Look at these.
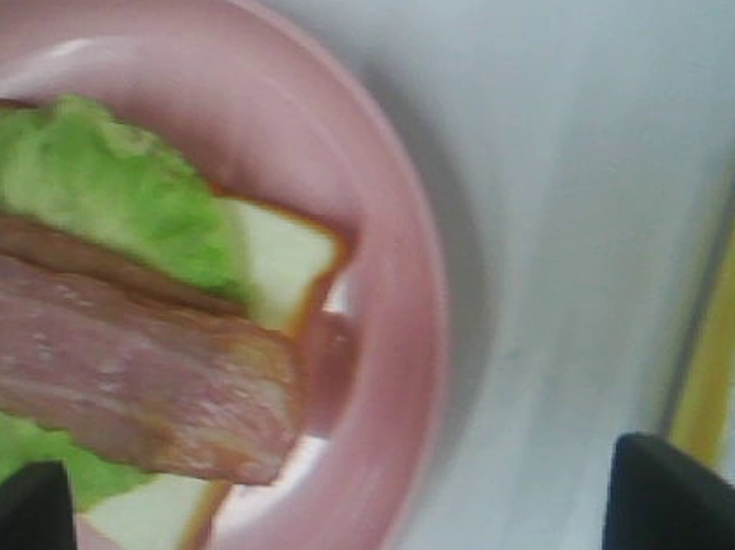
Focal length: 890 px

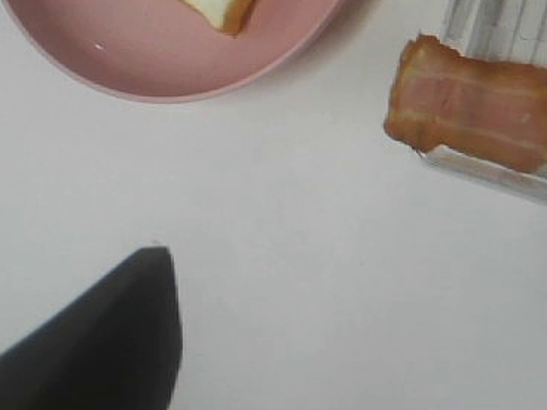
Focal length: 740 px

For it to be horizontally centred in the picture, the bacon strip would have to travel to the left.
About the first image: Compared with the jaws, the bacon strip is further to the left in the image.
